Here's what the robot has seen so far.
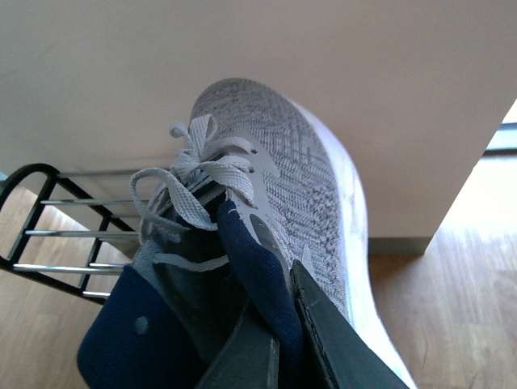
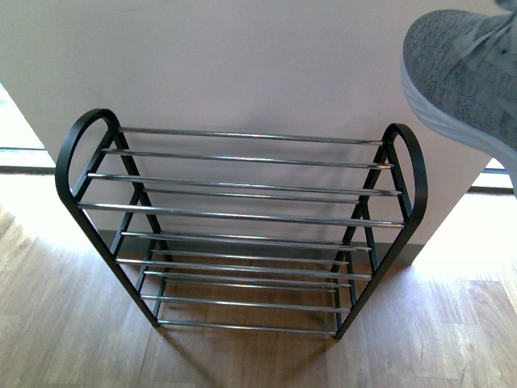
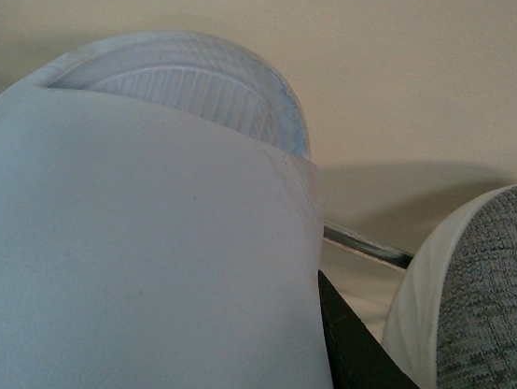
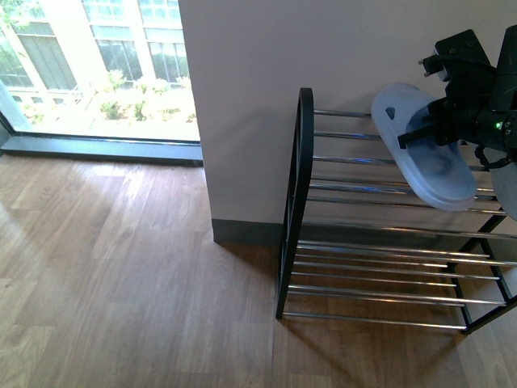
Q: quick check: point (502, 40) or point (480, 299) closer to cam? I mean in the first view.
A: point (502, 40)
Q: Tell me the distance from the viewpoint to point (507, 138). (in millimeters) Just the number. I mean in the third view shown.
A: 176
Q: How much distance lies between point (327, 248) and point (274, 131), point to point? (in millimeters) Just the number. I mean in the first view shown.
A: 67
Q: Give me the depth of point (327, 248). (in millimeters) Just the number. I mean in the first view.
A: 127
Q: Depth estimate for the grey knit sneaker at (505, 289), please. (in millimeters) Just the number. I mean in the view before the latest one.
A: 131
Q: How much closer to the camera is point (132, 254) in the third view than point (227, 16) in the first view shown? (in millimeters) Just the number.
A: 282
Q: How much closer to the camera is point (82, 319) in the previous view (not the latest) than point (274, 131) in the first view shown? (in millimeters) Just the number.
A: 100
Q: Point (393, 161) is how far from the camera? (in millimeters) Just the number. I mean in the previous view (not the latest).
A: 206
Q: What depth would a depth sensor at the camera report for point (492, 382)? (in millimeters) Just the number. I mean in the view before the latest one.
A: 115
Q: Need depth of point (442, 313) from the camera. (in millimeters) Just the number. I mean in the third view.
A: 135
